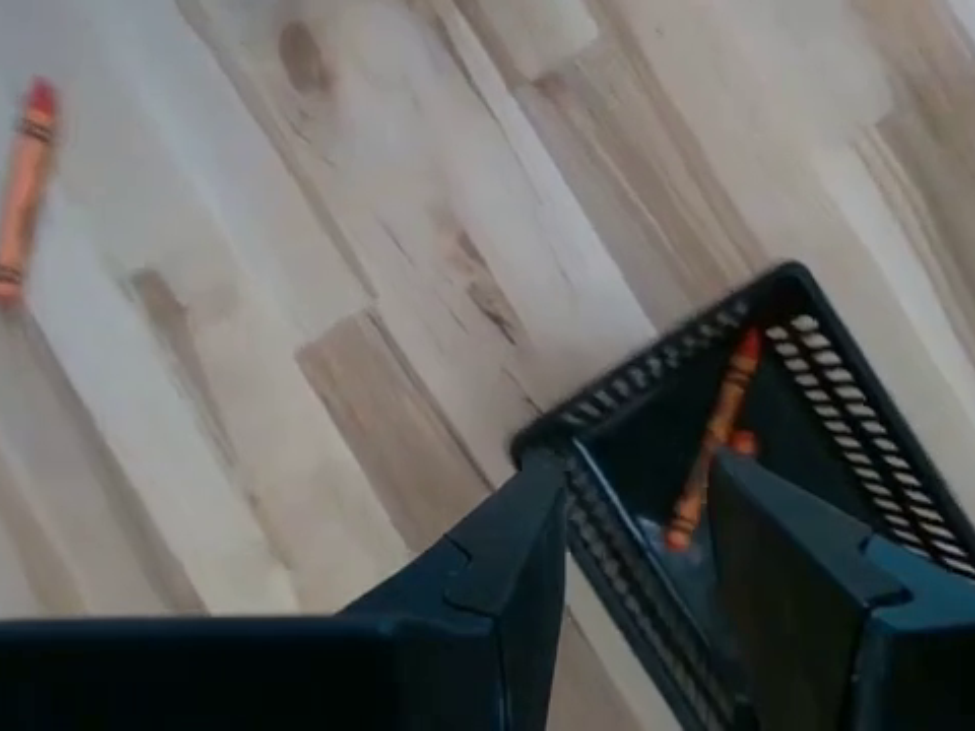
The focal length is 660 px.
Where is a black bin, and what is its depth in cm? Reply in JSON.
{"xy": [622, 433], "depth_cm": 26.3}
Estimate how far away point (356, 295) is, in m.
0.270
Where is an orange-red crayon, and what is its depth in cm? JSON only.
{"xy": [31, 153], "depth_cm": 27.3}
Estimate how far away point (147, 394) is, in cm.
27.4
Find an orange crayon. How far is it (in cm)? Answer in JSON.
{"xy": [685, 518], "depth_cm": 26.2}
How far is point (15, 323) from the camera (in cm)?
27.6
